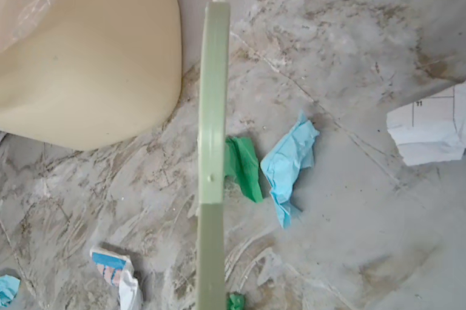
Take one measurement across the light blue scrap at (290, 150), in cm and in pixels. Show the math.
Actual size ≈ 6.9 cm
Opposite edges: (273, 200), (304, 115)
Size in the image = √((304 − 273)² + (200 − 115)²) = 90 px
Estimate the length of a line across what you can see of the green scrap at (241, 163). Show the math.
Actual size ≈ 5.2 cm
Opposite edges: (238, 137), (245, 196)
Size in the image = √((245 − 238)² + (196 − 137)²) = 59 px
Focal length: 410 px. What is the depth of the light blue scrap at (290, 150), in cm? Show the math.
Depth = focal length × actual size / size in the image = 410 × 6.9 / 90 = 31.4 cm
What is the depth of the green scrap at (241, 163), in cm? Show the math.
Depth = focal length × actual size / size in the image = 410 × 5.2 / 59 = 36.1 cm
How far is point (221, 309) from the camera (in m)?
0.09
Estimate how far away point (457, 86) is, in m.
0.27
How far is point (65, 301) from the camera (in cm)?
46.6
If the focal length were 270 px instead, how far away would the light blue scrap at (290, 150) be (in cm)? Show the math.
Depth = focal length × actual size / size in the image = 270 × 6.9 / 90 = 20.7 cm
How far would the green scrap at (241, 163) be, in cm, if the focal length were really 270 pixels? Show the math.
Depth = focal length × actual size / size in the image = 270 × 5.2 / 59 = 23.8 cm
